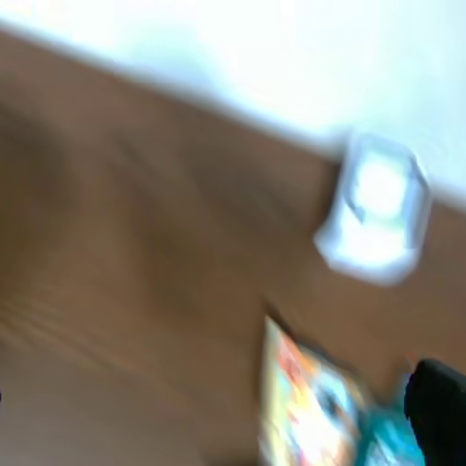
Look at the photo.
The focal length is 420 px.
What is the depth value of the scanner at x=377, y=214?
About 44.2cm
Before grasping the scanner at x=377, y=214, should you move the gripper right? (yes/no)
Yes
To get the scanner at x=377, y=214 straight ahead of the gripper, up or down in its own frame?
Down
